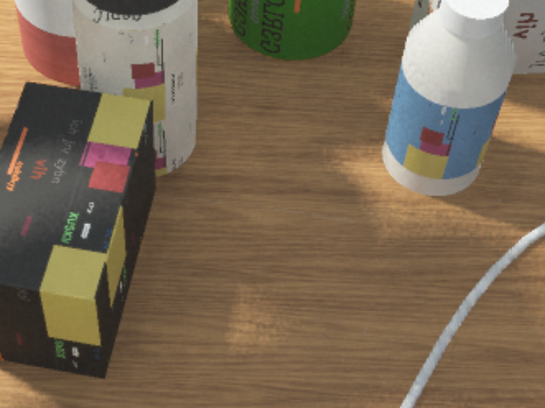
Query: which is deeper pixel column 308, row 354 or pixel column 512, row 137
Result: pixel column 512, row 137
Query: What depth does the camera see the bottle at pixel column 450, row 89 at?
Result: approx. 565 millimeters
Query: Find which of the box at pixel column 60, row 229 and pixel column 74, row 84 lies farther from the camera.
Result: pixel column 74, row 84
Query: Determine whether pixel column 88, row 301 is positioned at a distance of less than 680 millimeters from the camera. True or false?
Result: true
